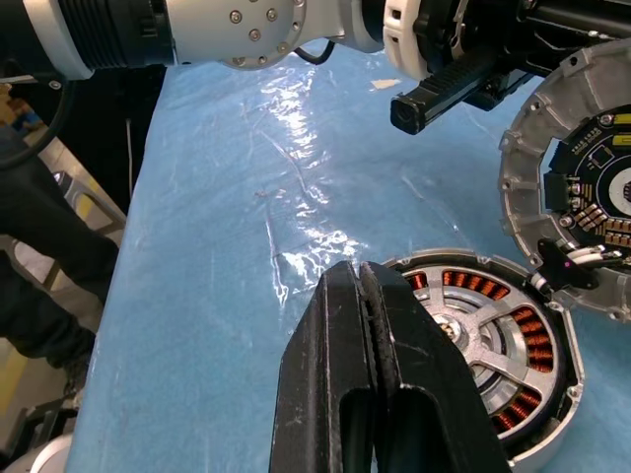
Find the depth of point 211,231.
A: 30.0 cm
B: 16.4 cm
A
what is distance of the spoked rotor at 473,340 to the camera
A: 25.2 cm
B: 14.6 cm
B
Who's farther from the camera here, point 288,78 or the motor housing at 513,349?
A: point 288,78
B: the motor housing at 513,349
A
So how far away from us is point 120,45 in this picture?
A: 9.5 cm
B: 17.1 cm
C: 2.9 cm
D: 5.3 cm
B
Quick check: how far is point 398,201 from point 211,231?
A: 14.3 cm
B: 28.0 cm
C: 54.8 cm
A
Tell me by how much point 113,289 is farther from the camera than point 600,133.
A: 29.5 cm
B: 16.7 cm
B
